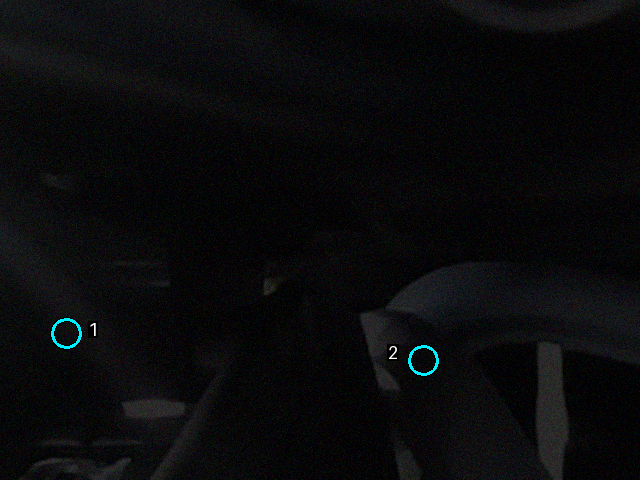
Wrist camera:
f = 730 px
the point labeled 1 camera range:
6.5 cm
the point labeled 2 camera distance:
7.9 cm
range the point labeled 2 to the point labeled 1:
3.4 cm
